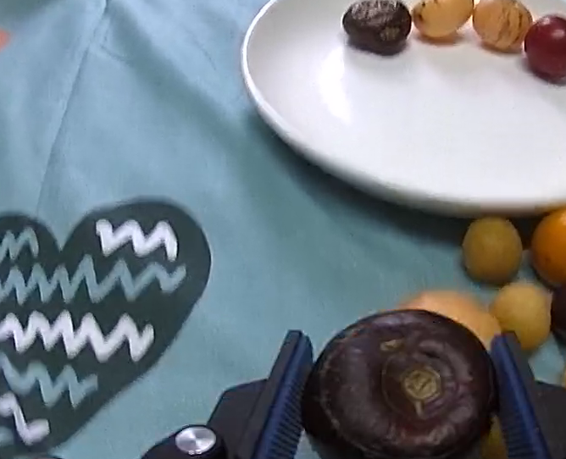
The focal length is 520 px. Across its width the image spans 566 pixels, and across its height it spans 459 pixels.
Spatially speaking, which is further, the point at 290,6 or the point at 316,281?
the point at 290,6

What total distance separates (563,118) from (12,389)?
0.322 m

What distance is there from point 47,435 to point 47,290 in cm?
7.1

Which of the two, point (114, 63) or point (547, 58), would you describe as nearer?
point (547, 58)

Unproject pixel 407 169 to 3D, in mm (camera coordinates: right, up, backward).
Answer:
(61, 30, -251)

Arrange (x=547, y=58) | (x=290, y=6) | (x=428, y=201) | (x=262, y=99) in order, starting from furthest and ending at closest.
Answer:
(x=290, y=6) → (x=547, y=58) → (x=262, y=99) → (x=428, y=201)

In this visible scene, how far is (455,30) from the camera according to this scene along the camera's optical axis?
0.311 metres

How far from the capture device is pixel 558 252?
7.46 inches

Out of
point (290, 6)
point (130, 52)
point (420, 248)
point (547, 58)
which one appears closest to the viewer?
point (420, 248)

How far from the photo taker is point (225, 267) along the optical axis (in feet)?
0.750

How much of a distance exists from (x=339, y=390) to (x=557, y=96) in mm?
268

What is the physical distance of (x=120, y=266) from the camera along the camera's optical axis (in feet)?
0.758

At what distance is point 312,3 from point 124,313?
237mm

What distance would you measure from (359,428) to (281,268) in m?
0.132

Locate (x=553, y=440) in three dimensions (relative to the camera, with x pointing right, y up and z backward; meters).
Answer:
(0.041, -0.035, -0.070)

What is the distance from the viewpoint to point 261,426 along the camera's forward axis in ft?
0.278

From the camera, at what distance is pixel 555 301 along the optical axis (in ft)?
0.600

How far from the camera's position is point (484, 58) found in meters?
0.312

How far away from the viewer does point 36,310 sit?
222 mm

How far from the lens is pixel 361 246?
23.0 cm

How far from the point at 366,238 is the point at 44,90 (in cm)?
25.3

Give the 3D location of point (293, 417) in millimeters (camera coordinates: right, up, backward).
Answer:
(1, -38, -101)

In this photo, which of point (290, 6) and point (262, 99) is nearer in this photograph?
point (262, 99)
